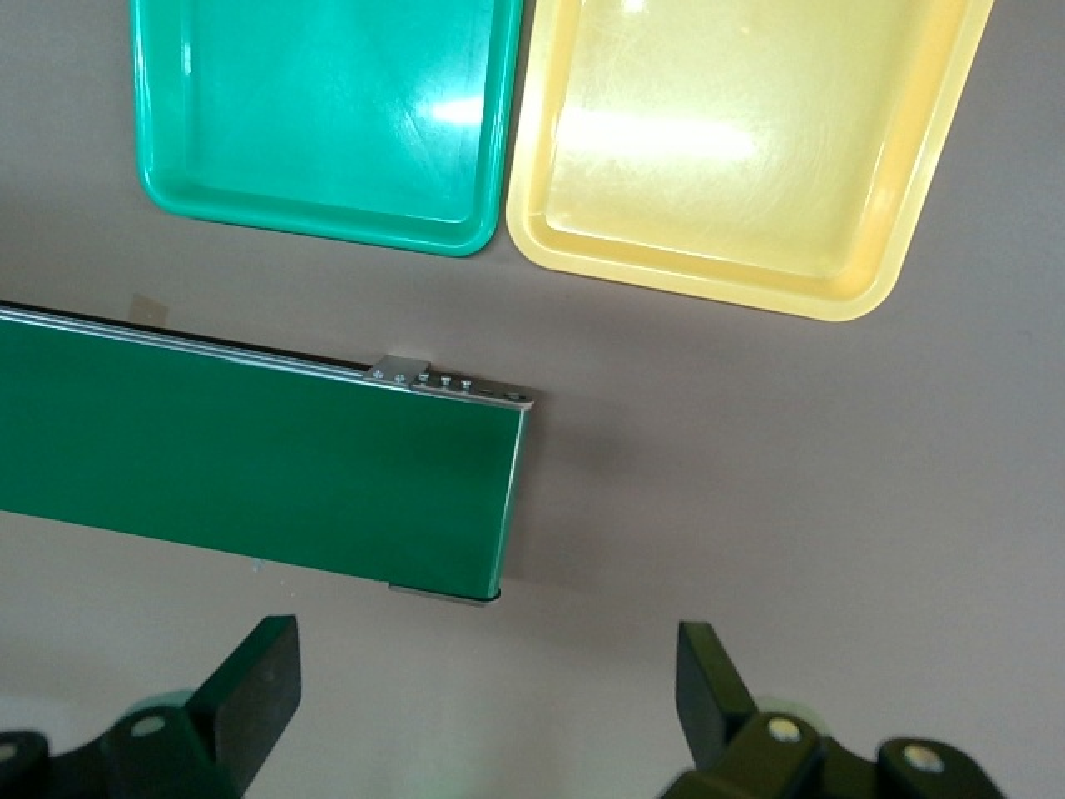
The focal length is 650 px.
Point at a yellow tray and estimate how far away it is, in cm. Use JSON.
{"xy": [749, 150], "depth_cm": 43.2}
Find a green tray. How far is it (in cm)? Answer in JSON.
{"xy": [325, 119], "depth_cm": 44.6}
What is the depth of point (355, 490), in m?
0.45
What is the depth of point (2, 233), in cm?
48.8
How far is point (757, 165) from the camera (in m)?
0.43
